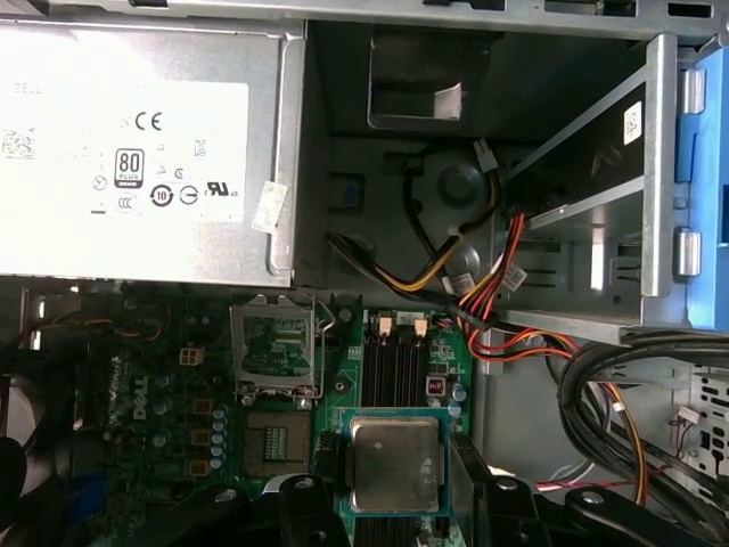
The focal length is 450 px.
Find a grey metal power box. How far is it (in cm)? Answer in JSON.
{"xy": [150, 133], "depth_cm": 13.6}
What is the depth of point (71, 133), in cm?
13.5
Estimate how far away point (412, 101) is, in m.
0.142
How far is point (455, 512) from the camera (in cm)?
13.9
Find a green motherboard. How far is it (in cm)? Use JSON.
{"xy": [180, 427], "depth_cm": 27.2}
